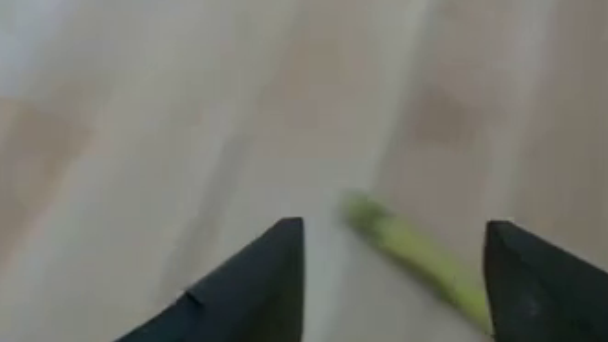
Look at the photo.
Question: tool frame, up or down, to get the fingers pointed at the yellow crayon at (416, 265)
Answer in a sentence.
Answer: For pointing at the yellow crayon at (416, 265), the required vertical shift in gripper coordinates is down.

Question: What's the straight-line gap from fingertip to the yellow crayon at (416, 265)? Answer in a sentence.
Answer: The Euclidean distance from the gripper fingertips to the yellow crayon at (416, 265) is 2.6 in.

